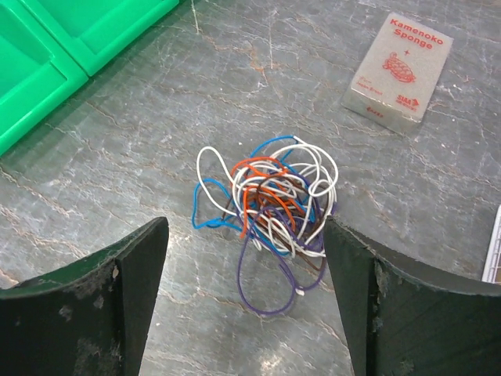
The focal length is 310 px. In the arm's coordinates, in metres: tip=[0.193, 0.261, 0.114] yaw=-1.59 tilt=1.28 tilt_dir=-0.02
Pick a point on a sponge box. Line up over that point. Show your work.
Sponge box: at (399, 70)
Where the gripper would land: (242, 260)
Error right in the image: about 0.144 m
Error up in the image: about 0.165 m
Image right, in the arm's axes = (cos(yaw), sin(yaw)) = (cos(-1.59), sin(-1.59)) = (-0.019, -1.000)
Image up, in the arm's axes = (-sin(yaw), cos(yaw)) = (1.000, -0.019)
Move = error right * image right + error up * image up = 0.144 * (-0.019, -1.000) + 0.165 * (1.000, -0.019) = (0.162, -0.147) m
New position = tip + move = (0.193, 0.261) + (0.162, -0.147) = (0.355, 0.114) m
Length of the move = sqrt(0.162^2 + (-0.147)^2) = 0.219 m
Lined up already (within 0.02 m)? 0.219 >= 0.02, so no
